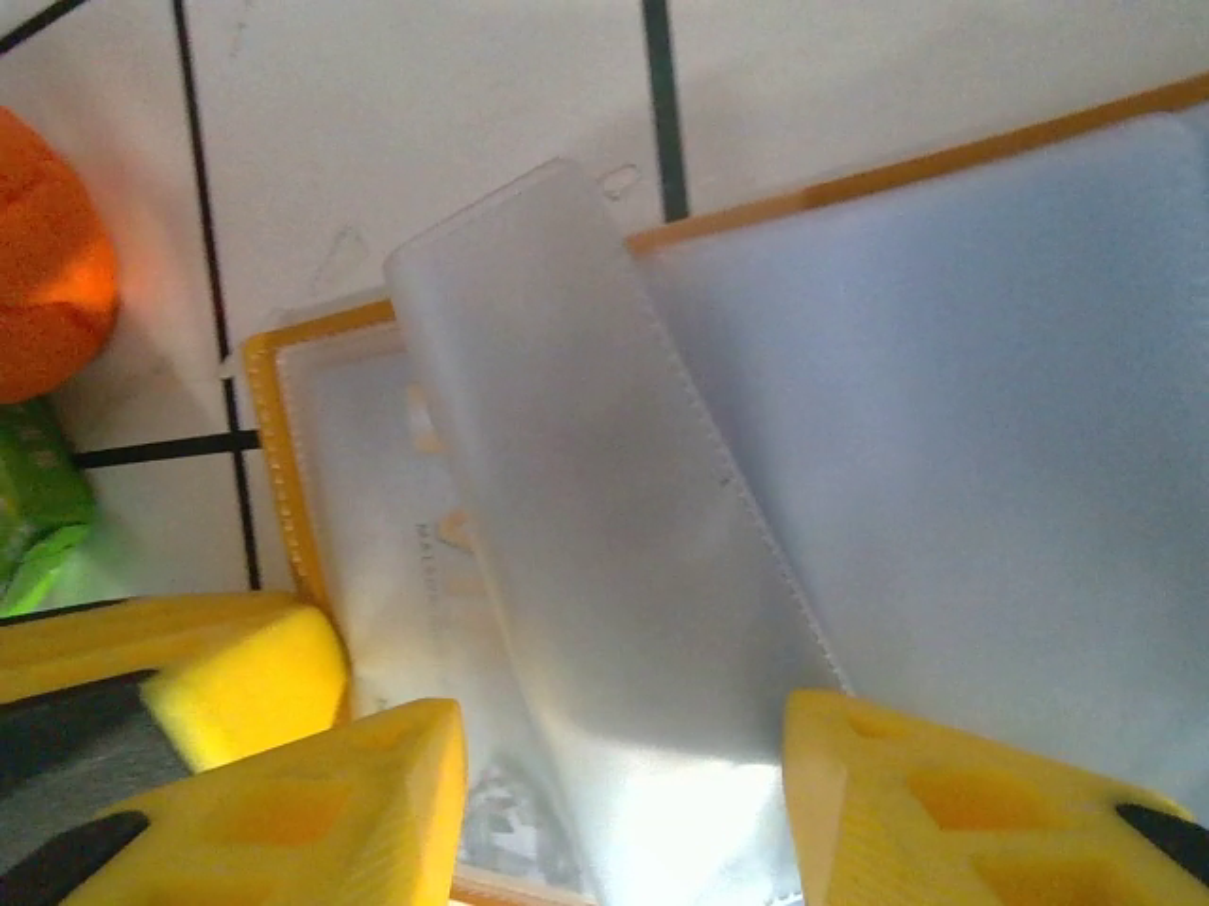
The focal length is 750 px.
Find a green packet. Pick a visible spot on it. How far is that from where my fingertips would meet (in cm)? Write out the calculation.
Where the fingertips would meet: pixel (620, 736), depth ≈ 9.3 cm
Green packet: pixel (48, 508), depth ≈ 16.5 cm
Forward = object depth - fingertip depth = 16.5 - 9.3 = 7.2 cm
Right of the fingertips ≈ -12.7 cm
Down from the fingertips ≈ -2.4 cm
Total distance = √(forward² + right² + down²) = √(7.2² + (-12.7)² + (-2.4)²) = 14.8 cm
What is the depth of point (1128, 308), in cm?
8.0
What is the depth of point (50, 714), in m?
0.09
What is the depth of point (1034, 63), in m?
0.08
